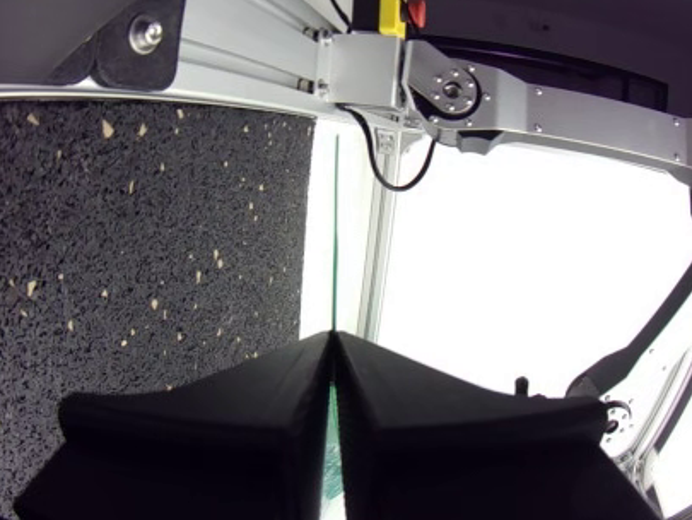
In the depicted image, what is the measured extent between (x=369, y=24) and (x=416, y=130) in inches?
9.85

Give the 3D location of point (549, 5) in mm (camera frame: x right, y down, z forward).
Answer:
(1395, -1686, 1945)

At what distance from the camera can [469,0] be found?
87.13 inches

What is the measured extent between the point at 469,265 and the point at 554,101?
0.516 metres

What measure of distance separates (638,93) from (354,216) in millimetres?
2799

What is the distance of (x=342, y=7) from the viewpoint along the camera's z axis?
14.90 inches

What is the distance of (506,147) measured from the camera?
64.7cm

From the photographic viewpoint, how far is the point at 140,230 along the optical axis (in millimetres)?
164

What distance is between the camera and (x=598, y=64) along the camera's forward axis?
2.070 metres

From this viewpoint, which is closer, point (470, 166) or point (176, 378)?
point (176, 378)

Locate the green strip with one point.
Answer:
[335, 257]

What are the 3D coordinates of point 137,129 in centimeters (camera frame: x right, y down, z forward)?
(-9.3, -5.7, 14.8)

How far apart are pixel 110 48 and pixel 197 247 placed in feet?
0.441

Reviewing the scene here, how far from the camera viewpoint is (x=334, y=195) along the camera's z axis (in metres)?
0.474

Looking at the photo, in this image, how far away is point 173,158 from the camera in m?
0.176

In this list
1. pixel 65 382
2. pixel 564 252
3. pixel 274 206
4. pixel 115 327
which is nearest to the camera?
pixel 65 382

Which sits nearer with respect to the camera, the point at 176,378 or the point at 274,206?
the point at 176,378

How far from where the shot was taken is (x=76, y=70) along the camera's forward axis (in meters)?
0.083
